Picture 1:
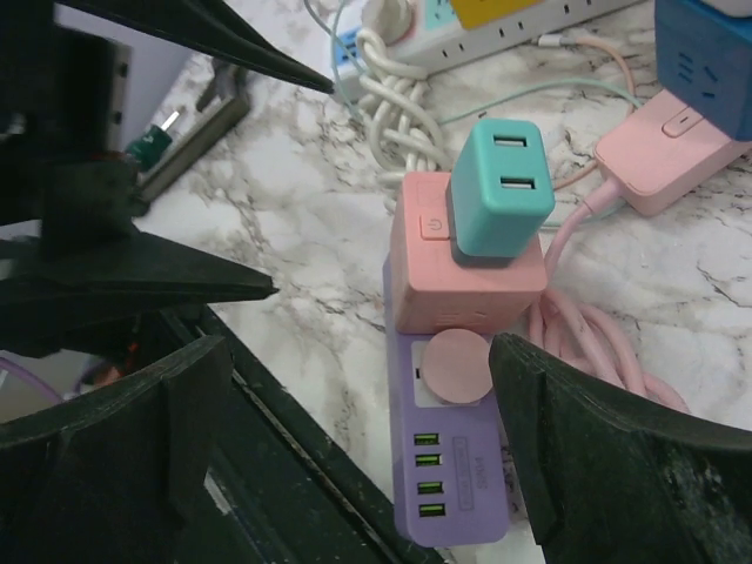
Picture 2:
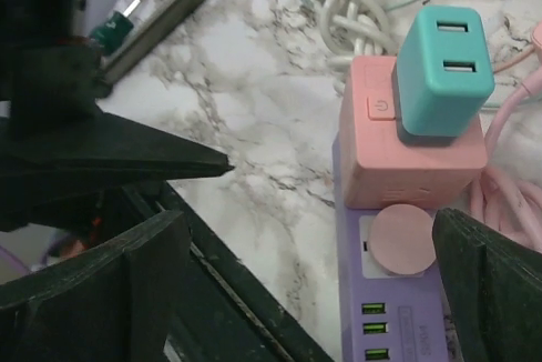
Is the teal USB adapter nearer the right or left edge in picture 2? right
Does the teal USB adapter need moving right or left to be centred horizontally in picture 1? left
